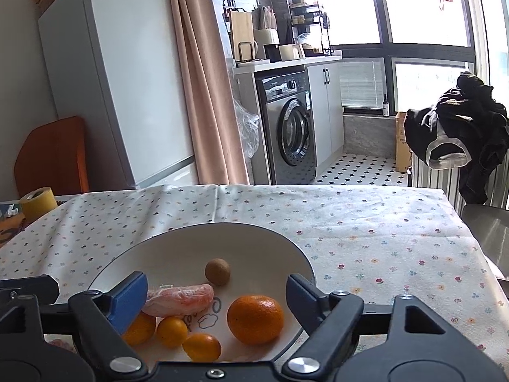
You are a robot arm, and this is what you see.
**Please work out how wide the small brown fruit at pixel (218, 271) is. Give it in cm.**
2.6

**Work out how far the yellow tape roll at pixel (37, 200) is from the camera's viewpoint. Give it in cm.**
55.0

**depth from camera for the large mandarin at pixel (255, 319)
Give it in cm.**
20.5

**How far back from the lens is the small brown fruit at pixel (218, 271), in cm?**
28.7

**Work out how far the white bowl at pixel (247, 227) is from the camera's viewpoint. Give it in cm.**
32.2

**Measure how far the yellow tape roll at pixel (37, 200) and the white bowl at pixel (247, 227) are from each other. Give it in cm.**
46.2

